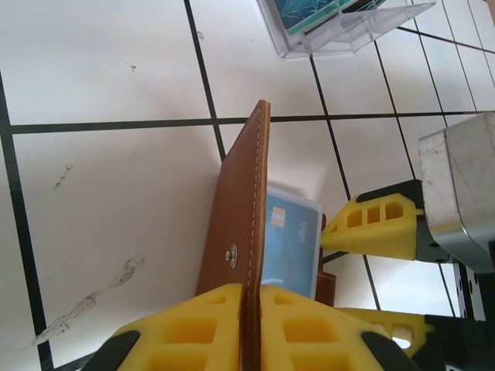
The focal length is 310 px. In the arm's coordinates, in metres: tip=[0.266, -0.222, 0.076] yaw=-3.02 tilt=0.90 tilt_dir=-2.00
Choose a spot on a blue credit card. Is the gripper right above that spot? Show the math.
Blue credit card: at (288, 241)
Spot straight below the gripper: (172, 288)
Gap right in the image ≈ 0.058 m
Gap up in the image ≈ 0.024 m
Image right, in the arm's axes = (cos(yaw), sin(yaw)) = (cos(-3.02), sin(-3.02)) = (-0.993, -0.121)
Image up, in the arm's axes = (-sin(yaw), cos(yaw)) = (0.121, -0.993)
Move = gap right * image right + gap up * image up = 0.058 * (-0.993, -0.121) + 0.024 * (0.121, -0.993) = (-0.055, -0.031) m
Target = tip + move = (0.266, -0.222) + (-0.055, -0.031) = (0.211, -0.253) m
Distance to move = sqrt((-0.055)^2 + (-0.031)^2) = 0.063 m
Lined up (within 0.02 m)? 0.063 >= 0.02, so no
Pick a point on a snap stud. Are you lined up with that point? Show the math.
Snap stud: at (230, 255)
Spot straight below the gripper: (172, 288)
Gap right in the image ≈ 0.001 m
Gap up in the image ≈ 0.013 m
Image right, in the arm's axes = (cos(yaw), sin(yaw)) = (cos(-3.02), sin(-3.02)) = (-0.993, -0.121)
Image up, in the arm's axes = (-sin(yaw), cos(yaw)) = (0.121, -0.993)
Move = gap right * image right + gap up * image up = 0.001 * (-0.993, -0.121) + 0.013 * (0.121, -0.993) = (0.001, -0.013) m
Target = tip + move = (0.266, -0.222) + (0.001, -0.013) = (0.267, -0.235) m
Distance to move = sqrt(0.001^2 + (-0.013)^2) = 0.013 m
Lined up (within 0.02 m)? 0.013 < 0.02, so yes
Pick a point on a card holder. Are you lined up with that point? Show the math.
Card holder: at (238, 224)
Spot straight below the gripper: (172, 288)
Gap right in the image ≈ 0.001 m
Gap up in the image ≈ 0.024 m
Image right, in the arm's axes = (cos(yaw), sin(yaw)) = (cos(-3.02), sin(-3.02)) = (-0.993, -0.121)
Image up, in the arm's axes = (-sin(yaw), cos(yaw)) = (0.121, -0.993)
Move = gap right * image right + gap up * image up = 0.001 * (-0.993, -0.121) + 0.024 * (0.121, -0.993) = (0.002, -0.024) m
Target = tip + move = (0.266, -0.222) + (0.002, -0.024) = (0.268, -0.246) m
Distance to move = sqrt(0.002^2 + (-0.024)^2) = 0.024 m
Lined up (within 0.02 m)? 0.024 >= 0.02, so no
